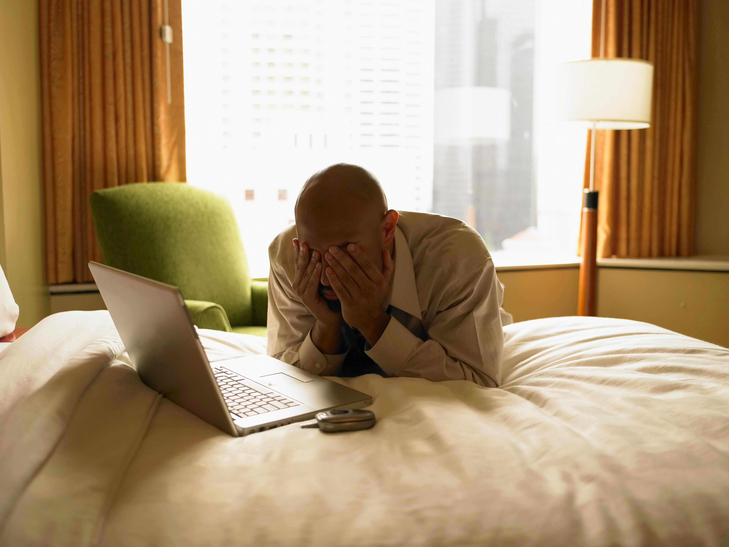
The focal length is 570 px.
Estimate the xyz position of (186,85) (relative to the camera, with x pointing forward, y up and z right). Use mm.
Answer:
(3402, 1116, -1057)

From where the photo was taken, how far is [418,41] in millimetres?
3771

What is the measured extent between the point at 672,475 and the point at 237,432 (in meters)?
0.64

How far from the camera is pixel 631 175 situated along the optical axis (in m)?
3.75

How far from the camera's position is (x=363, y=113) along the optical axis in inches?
146

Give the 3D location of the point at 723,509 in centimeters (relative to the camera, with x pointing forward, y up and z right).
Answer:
(71, -29, 44)

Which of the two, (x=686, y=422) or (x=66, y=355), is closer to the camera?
(x=686, y=422)

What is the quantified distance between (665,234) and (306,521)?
3.81 metres

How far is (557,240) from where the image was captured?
4.14m

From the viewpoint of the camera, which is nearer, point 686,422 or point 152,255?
point 686,422

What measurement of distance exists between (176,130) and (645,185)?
296 centimetres

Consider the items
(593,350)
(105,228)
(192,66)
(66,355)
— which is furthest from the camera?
(192,66)

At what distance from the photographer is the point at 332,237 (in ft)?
4.11

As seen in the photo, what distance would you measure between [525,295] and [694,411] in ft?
9.60

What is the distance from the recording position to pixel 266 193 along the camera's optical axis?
3600 millimetres

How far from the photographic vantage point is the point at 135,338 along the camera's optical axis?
43.1 inches

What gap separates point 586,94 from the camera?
304 centimetres

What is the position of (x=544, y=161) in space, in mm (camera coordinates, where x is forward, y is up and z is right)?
(4082, 799, 1286)

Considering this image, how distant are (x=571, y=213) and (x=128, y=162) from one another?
2.94 m

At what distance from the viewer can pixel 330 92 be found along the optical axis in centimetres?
364

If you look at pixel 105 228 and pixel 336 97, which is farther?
pixel 336 97

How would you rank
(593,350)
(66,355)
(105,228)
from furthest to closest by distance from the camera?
(105,228), (593,350), (66,355)

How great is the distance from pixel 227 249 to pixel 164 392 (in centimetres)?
189
